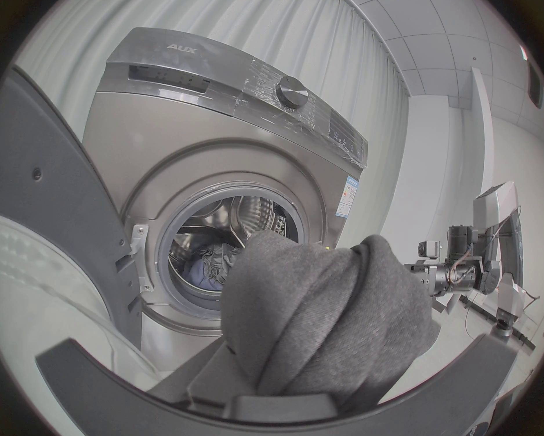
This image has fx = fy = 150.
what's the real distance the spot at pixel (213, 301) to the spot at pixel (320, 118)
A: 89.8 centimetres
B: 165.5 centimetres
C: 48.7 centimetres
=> C
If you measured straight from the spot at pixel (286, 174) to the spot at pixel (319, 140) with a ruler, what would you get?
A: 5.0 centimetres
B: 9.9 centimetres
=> B
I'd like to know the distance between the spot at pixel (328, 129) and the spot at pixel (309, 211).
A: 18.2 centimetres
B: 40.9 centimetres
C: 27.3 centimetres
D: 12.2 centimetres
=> A
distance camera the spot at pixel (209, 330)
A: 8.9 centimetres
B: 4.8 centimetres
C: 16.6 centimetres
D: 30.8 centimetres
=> D
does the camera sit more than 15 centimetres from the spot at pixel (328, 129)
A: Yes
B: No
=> A
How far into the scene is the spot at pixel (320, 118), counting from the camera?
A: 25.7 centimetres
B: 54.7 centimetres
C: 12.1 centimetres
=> A
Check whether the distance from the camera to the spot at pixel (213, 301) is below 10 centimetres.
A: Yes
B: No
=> B
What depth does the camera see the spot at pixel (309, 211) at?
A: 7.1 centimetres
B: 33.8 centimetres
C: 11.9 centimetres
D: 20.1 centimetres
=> B
